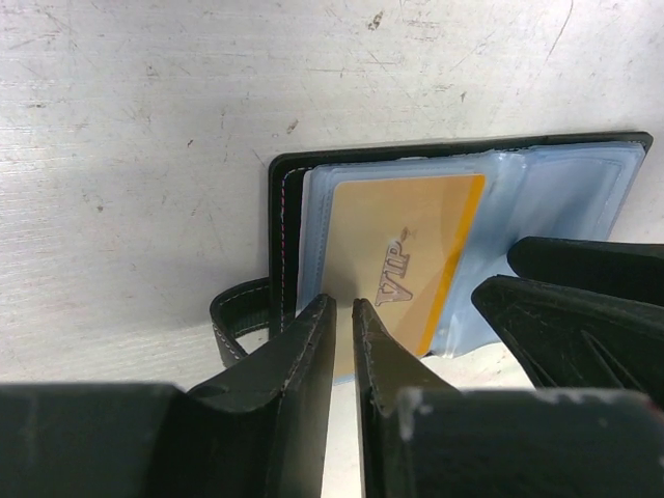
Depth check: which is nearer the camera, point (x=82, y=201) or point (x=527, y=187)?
point (x=82, y=201)
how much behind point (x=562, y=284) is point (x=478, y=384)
8.2 centimeters
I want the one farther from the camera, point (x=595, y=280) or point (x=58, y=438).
point (x=595, y=280)
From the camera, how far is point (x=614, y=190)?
17.8 centimeters
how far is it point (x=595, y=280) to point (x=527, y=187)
4.4 centimeters
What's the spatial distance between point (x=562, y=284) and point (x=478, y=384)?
10.4 centimeters
